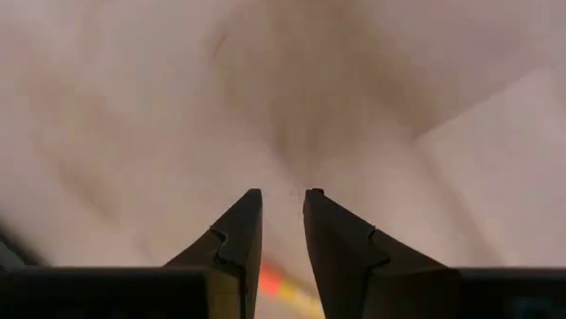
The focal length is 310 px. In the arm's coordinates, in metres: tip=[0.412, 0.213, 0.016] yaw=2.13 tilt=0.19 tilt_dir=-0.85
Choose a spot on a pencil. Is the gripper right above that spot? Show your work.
Pencil: pixel (276, 283)
Going straight down, the gripper lands at: (291, 172)
Gap right in the image ~ -0.005 m
Gap up in the image ~ -0.062 m
Image right, in the arm's axes = (cos(yaw), sin(yaw)) = (cos(2.13), sin(2.13)) = (-0.531, 0.848)
Image up, in the arm's axes = (-sin(yaw), cos(yaw)) = (-0.848, -0.531)
Move = gap right * image right + gap up * image up = -0.005 * (-0.531, 0.848) + (-0.062) * (-0.848, -0.531) = (0.055, 0.029) m
New position = tip + move = (0.412, 0.213) + (0.055, 0.029) = (0.467, 0.242) m
Distance to move = sqrt(0.055**2 + 0.029**2) = 0.062 m
Lined up (within 0.02 m)? 0.062 >= 0.02, so no
